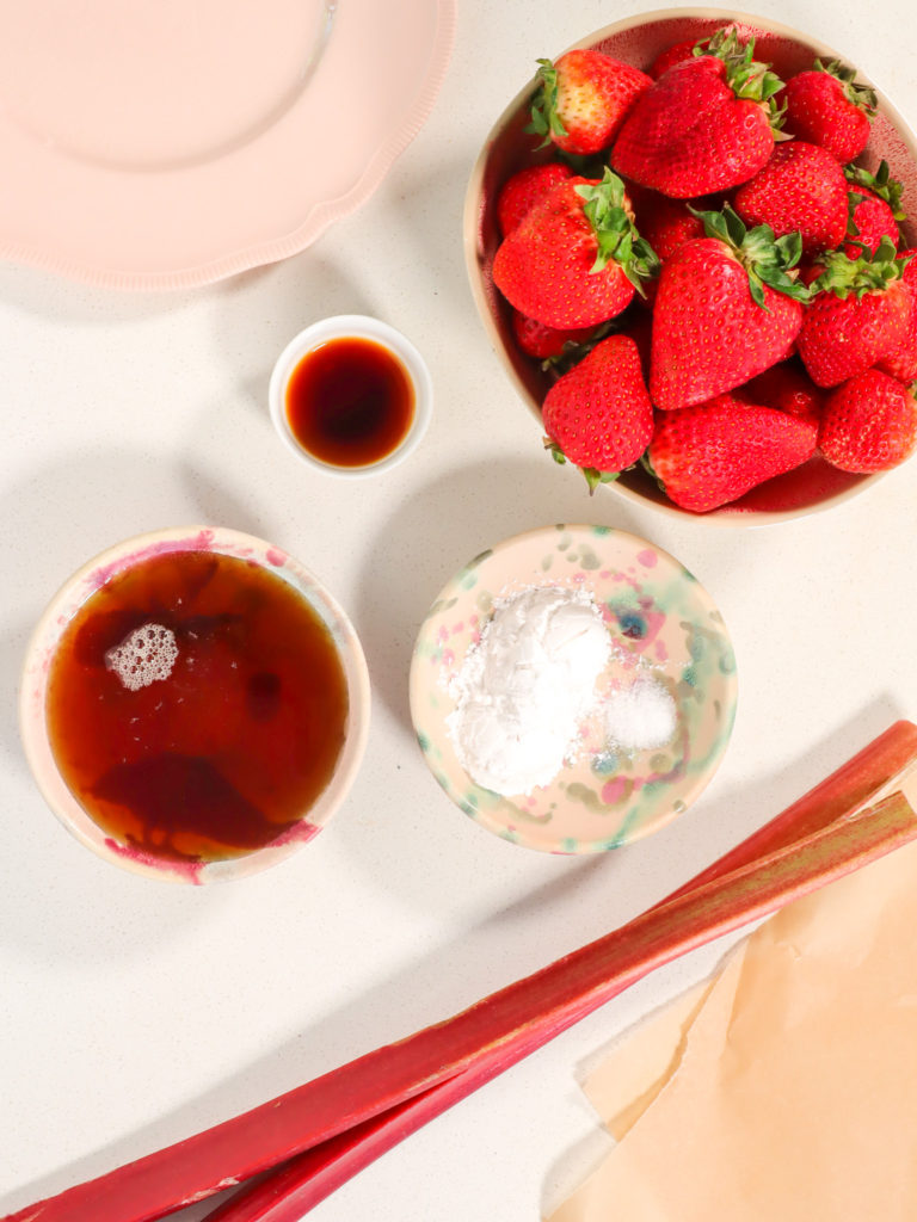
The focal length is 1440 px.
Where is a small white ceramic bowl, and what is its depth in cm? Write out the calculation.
Pixel: (42, 678)
Edges: (30, 766), (355, 631)
Span in pixels = √((355 − 30)² + (766 − 631)²) = 352 px
True span ≈ 10.0 cm
Depth = focal length × true span ÷ span in pixels = 1440 × 10.0 ÷ 352 = 40.9 cm
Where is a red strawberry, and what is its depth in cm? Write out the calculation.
Pixel: (722, 312)
Edges: (669, 409), (767, 229)
Span in pixels = √((767 − 669)² + (409 − 229)²) = 205 px
True span ≈ 5.4 cm
Depth = focal length × true span ÷ span in pixels = 1440 × 5.4 ÷ 205 = 37.9 cm
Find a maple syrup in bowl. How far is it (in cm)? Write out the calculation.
Pixel: (194, 704)
Edges: (194, 528), (196, 880)
Span in pixels = √((196 − 194)² + (880 − 528)²) = 352 px
True span ≈ 10.3 cm
Depth = focal length × true span ÷ span in pixels = 1440 × 10.3 ÷ 352 = 42.1 cm
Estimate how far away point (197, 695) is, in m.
0.427
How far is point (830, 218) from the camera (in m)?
0.384
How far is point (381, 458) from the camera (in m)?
0.431
